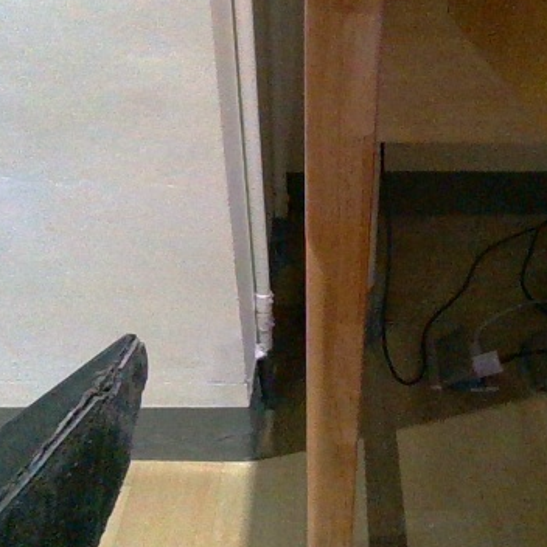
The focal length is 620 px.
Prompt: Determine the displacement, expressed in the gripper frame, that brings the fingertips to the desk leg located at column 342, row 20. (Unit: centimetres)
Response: 0.6 cm to the left, then 0.9 cm up, then 22.9 cm forward.

